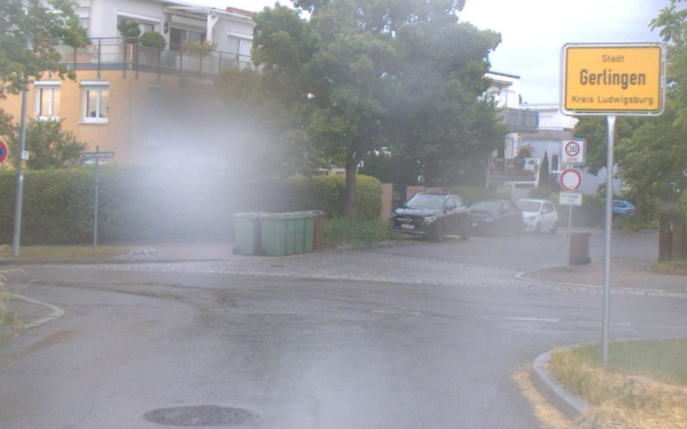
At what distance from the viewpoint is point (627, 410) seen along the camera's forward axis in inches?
283

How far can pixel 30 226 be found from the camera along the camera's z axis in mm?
34474

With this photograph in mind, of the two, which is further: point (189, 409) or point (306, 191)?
point (306, 191)

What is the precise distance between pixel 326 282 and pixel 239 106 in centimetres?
1149

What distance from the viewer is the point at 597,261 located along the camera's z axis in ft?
120

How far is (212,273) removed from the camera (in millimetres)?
25598

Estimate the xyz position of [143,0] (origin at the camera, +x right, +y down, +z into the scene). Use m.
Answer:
(-7.82, -7.96, 44.29)

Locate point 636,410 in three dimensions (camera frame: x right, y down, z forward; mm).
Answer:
(1810, 1153, 7158)

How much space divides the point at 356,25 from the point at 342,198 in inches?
301

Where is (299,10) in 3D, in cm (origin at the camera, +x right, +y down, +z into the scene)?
(-144, -637, 3746)

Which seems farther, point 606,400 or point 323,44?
point 323,44

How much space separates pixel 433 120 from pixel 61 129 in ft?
48.7

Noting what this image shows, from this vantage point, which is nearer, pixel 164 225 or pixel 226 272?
pixel 226 272

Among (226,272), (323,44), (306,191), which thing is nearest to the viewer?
(226,272)

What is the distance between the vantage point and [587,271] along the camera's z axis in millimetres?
30971

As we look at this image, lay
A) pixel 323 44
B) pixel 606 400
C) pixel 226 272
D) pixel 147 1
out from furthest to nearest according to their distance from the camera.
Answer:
pixel 147 1, pixel 323 44, pixel 226 272, pixel 606 400

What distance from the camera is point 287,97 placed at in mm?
34005

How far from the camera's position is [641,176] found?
38451 millimetres

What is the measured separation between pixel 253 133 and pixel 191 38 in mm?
16106

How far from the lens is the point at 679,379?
10003 mm

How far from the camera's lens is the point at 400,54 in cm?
3383

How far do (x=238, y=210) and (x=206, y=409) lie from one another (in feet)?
92.0

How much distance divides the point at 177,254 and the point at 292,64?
616 cm
